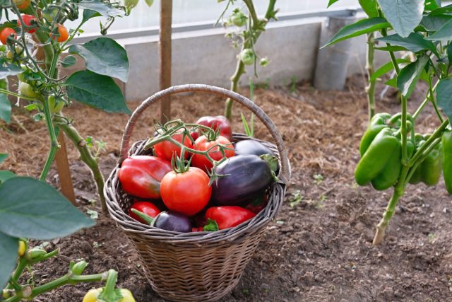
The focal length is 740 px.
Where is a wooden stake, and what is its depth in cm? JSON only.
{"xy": [64, 170], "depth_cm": 138.2}
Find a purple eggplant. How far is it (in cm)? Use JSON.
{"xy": [240, 179], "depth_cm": 118.6}
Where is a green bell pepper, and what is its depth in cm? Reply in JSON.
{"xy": [428, 164], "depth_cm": 136.9}
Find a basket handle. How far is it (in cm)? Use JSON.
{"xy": [212, 91], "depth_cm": 119.7}
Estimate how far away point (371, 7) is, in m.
1.188
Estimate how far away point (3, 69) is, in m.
0.943
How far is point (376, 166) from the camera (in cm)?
137.8
